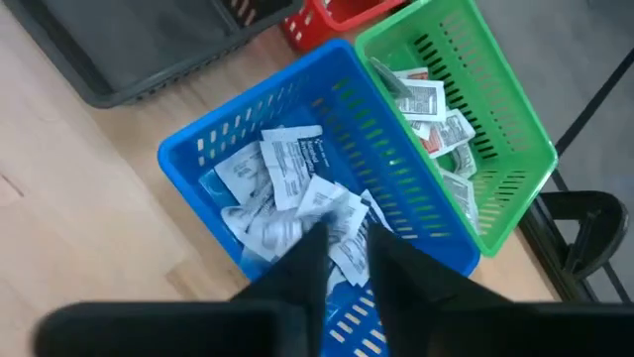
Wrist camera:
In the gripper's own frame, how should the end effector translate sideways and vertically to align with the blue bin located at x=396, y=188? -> Right 1.5 inches, down 0.9 inches.
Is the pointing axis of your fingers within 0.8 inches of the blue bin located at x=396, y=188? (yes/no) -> No.
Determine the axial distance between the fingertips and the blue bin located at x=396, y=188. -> 3.7 inches.
